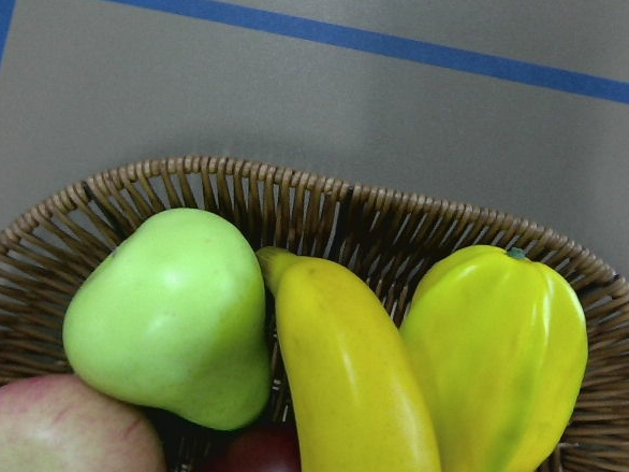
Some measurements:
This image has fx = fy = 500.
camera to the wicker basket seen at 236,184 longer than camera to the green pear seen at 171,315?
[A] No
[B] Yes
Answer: B
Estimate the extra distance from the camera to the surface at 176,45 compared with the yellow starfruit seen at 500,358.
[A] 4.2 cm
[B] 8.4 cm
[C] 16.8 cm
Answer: B
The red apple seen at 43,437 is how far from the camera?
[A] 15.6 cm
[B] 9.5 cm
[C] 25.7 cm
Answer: A
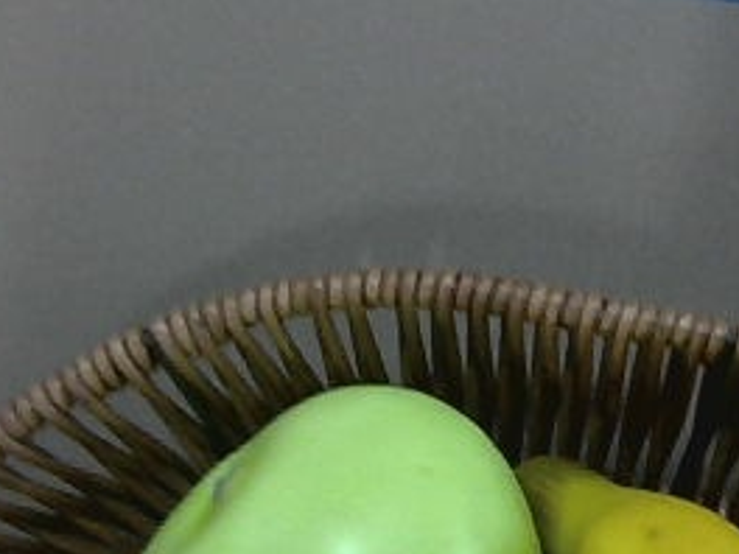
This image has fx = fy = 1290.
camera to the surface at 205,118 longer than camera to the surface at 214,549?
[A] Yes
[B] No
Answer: A
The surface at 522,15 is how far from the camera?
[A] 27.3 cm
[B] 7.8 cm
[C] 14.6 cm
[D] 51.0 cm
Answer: A
